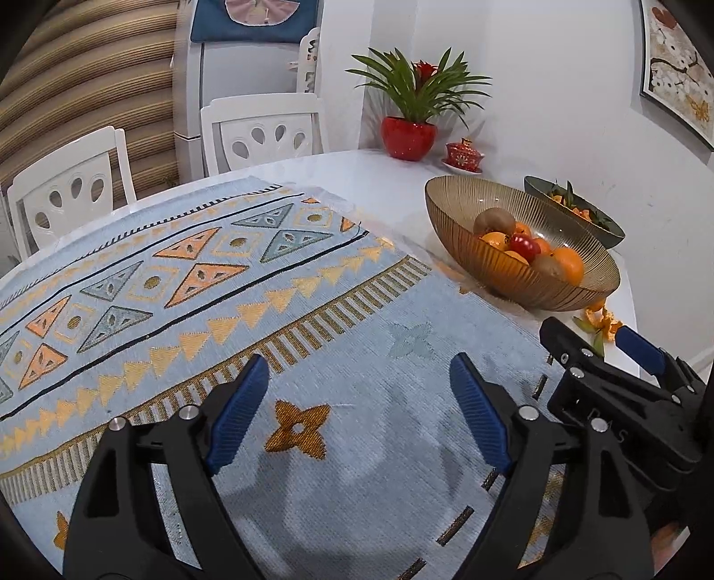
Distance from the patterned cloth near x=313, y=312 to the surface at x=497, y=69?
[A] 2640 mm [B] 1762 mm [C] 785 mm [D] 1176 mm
C
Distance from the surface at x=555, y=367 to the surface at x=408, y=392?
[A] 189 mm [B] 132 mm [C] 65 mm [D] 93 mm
B
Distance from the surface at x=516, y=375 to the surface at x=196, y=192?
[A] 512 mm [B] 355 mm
A
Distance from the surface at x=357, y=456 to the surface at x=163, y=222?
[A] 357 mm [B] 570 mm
A
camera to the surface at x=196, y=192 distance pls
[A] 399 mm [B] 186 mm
A
